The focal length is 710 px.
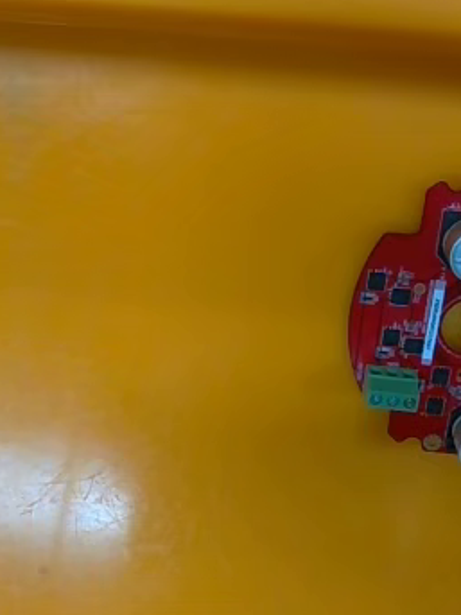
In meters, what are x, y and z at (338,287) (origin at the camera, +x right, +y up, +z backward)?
(0.033, 0.006, -0.221)

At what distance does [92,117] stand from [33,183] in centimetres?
2.6

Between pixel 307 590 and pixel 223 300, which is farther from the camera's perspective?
pixel 307 590

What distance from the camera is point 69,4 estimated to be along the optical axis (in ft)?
0.448

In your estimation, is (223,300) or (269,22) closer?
(269,22)

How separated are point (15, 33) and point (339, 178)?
0.099 metres

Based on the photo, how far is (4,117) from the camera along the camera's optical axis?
198 millimetres

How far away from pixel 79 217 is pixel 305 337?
0.262ft

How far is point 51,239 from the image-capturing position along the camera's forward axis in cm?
21.1

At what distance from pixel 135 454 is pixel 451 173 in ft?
0.445

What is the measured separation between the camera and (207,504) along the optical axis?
0.250 m

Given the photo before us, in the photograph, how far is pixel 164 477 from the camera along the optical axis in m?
0.244

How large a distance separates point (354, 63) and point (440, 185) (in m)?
0.043

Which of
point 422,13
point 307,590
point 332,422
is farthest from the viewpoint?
point 307,590

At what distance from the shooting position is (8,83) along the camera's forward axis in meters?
0.194

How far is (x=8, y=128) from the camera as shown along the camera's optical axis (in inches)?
7.82

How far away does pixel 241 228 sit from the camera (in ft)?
0.699

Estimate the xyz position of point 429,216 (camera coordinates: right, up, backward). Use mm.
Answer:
(58, 27, -211)

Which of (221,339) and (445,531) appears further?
(445,531)

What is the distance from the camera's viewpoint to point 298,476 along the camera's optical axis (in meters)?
0.246

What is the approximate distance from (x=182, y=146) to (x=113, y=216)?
2.9cm

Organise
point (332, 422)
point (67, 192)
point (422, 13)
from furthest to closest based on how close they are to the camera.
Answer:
point (332, 422) → point (67, 192) → point (422, 13)

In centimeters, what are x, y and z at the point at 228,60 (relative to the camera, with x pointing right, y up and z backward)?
(-0.1, 6.8, -19.5)
